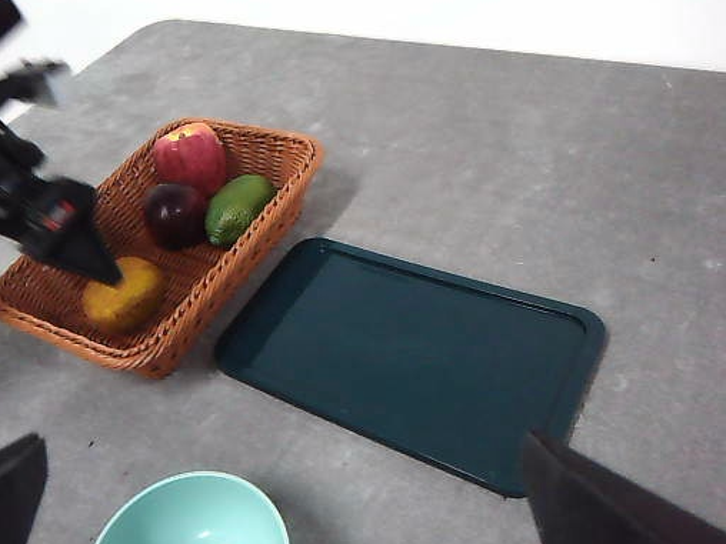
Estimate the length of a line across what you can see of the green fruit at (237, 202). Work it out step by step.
Actual size ≈ 7.4 cm
Edges: (208, 238), (260, 175)
Size in pixels = √((260 - 208)² + (238 - 175)²) = 82 px
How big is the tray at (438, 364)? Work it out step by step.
Actual size ≈ 26.6 cm
Edges: (266, 283), (574, 415)
Size in pixels = √((574 - 266)² + (415 - 283)²) = 335 px
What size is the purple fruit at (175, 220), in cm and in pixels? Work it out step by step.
Actual size ≈ 5.9 cm
Edges: (175, 184), (175, 249)
Size in pixels = 249 - 184 = 65 px
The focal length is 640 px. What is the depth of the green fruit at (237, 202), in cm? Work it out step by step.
Depth = focal length × actual size / size in pixels = 640 × 7.4 / 82 = 57.8 cm
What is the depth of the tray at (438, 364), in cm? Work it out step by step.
Depth = focal length × actual size / size in pixels = 640 × 26.6 / 335 = 50.8 cm
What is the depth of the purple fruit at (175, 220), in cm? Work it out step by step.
Depth = focal length × actual size / size in pixels = 640 × 5.9 / 65 = 58.1 cm
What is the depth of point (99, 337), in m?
0.552
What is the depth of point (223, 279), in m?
0.506
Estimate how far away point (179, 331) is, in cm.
47.9
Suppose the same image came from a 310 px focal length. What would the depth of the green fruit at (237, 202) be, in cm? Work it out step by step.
Depth = focal length × actual size / size in pixels = 310 × 7.4 / 82 = 28.0 cm
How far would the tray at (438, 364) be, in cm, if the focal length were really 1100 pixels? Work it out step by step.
Depth = focal length × actual size / size in pixels = 1100 × 26.6 / 335 = 87.3 cm
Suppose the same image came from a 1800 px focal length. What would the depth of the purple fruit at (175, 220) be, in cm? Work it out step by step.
Depth = focal length × actual size / size in pixels = 1800 × 5.9 / 65 = 163.4 cm
